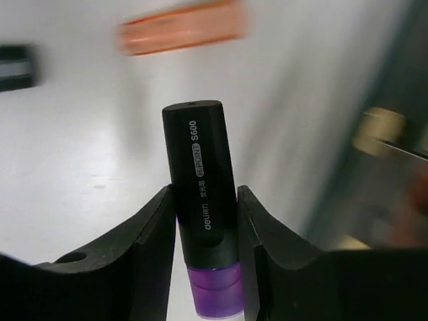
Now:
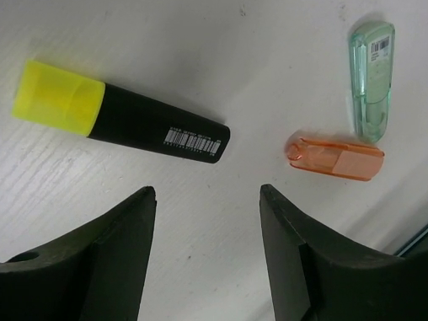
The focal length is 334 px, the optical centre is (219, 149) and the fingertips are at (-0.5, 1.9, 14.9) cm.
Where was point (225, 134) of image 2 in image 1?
[22, 53]
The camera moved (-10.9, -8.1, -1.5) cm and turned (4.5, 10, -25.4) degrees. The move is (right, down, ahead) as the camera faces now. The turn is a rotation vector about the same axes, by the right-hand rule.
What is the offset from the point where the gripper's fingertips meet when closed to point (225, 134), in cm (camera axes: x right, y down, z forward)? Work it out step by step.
In image 1: (22, 53)
Lens distortion: small
Without the rotation = (22, 53) rotated by (-4.5, -10, 25.4) degrees = (7, -23)
Disparity in x = 7 − 225 = -218 px
Pixels from centre = 7 − 219 = -212 px
Depth = (focal length × move right − pixels from centre × move ahead) / disparity = (334 × (-10.9) − (-212) × (-1.5)) / (-218) = (-3640.6 − 318) / (-218) = -3958.6 / (-218) = 18.2 cm
Right of the camera = (x − centre x) × depth / focal length = (225 − 219) × 18.2 / 334 = 0.3 cm
Down from the camera = (y − centre y) × depth / focal length = (134 − 149) × 18.2 / 334 = -0.8 cm
From the fingertips = (right, down, depth) − fingertips = (0.3, -0.8, 18.2) − (-0.5, 1.9, 14.9) = (0.8, -2.7, 3.3) cm
Between the fingers? no
